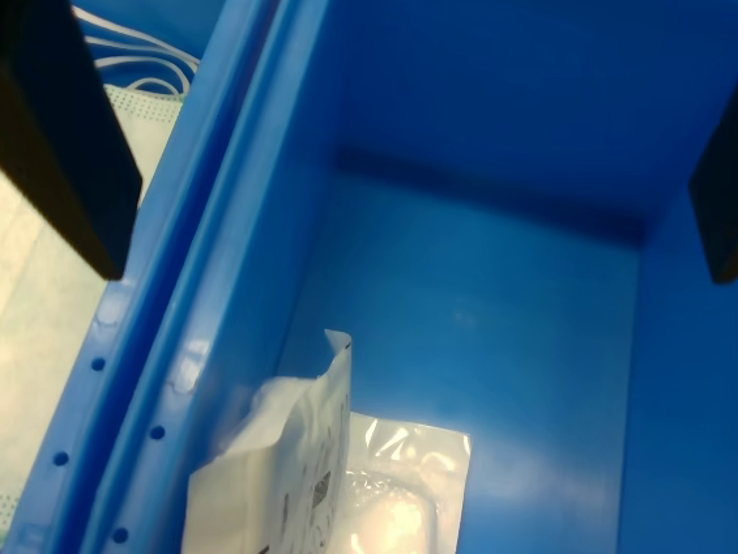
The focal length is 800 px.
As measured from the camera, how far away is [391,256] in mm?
339

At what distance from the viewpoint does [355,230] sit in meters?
0.34

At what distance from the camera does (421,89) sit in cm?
31.0

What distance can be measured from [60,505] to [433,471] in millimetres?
153

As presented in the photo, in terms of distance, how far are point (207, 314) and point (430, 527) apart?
4.94 inches

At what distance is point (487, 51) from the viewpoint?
0.938 ft

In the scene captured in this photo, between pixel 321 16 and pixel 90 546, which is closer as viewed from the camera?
pixel 90 546

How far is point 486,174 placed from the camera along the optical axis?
345 mm

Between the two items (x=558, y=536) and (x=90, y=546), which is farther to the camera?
(x=558, y=536)

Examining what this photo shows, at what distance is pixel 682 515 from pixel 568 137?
145 mm

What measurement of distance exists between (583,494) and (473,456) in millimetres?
42

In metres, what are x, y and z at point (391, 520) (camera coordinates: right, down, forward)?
(0.007, 0.079, 0.262)

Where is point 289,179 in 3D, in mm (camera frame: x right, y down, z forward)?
(-23, -28, 231)

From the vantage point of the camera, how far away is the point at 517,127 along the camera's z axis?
1.035 feet

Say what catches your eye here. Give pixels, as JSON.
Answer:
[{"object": "white cotton packet", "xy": [282, 481]}]

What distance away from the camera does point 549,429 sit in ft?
1.01

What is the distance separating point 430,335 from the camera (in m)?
0.32

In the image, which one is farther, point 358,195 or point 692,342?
point 358,195
